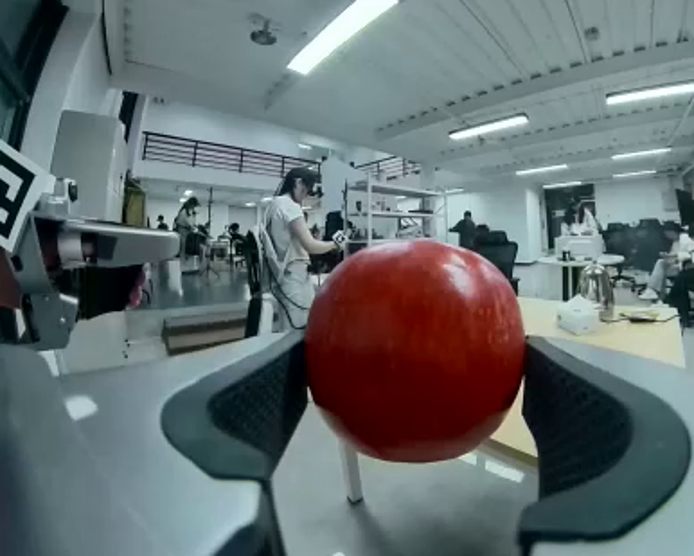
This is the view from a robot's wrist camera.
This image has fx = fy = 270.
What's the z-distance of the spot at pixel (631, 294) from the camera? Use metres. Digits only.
2.77
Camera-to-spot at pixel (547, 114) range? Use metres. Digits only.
2.79
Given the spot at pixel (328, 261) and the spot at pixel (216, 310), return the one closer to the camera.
spot at pixel (216, 310)
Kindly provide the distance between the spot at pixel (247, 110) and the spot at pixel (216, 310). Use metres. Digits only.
2.73
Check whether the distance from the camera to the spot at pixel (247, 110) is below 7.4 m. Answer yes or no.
Yes
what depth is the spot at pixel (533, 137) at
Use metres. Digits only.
3.55
